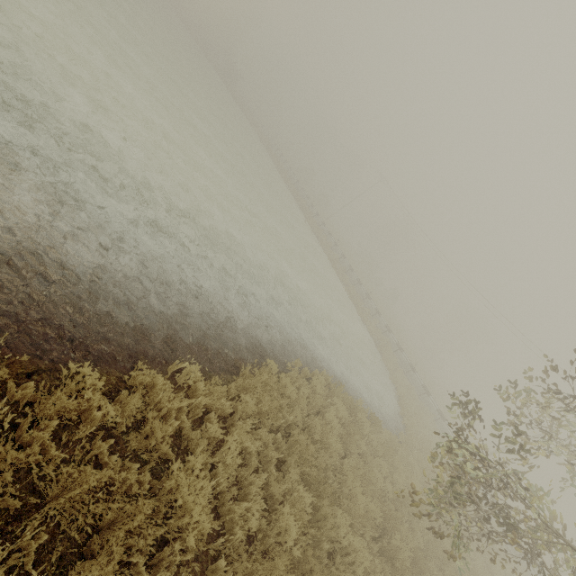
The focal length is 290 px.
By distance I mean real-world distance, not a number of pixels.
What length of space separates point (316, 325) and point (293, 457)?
8182 mm

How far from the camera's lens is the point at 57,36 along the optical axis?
32.8ft

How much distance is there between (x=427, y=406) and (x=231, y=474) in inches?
924

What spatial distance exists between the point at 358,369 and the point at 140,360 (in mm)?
12606

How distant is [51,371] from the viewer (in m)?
3.58

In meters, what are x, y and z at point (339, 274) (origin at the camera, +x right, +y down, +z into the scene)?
(5.03, -1.36, 27.98)

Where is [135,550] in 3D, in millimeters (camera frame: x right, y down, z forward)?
(-1683, 2895, 3178)

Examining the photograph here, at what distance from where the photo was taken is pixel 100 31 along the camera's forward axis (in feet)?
47.2

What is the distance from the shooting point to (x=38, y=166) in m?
5.50

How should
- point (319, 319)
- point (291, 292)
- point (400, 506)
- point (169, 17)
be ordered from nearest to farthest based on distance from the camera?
1. point (400, 506)
2. point (291, 292)
3. point (319, 319)
4. point (169, 17)

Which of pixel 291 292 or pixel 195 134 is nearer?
pixel 291 292

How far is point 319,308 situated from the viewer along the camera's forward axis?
53.1ft

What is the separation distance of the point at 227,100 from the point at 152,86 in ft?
95.2

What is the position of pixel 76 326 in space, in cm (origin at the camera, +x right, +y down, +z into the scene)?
(-307, 55, 418)

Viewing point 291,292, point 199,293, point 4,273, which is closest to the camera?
point 4,273

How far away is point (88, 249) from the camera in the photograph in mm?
5238

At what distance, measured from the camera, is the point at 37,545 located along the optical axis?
8.16ft

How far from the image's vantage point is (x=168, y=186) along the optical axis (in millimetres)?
9805

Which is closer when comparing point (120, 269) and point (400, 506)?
point (120, 269)

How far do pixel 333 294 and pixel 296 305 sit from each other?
9.83 metres

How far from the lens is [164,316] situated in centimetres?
576
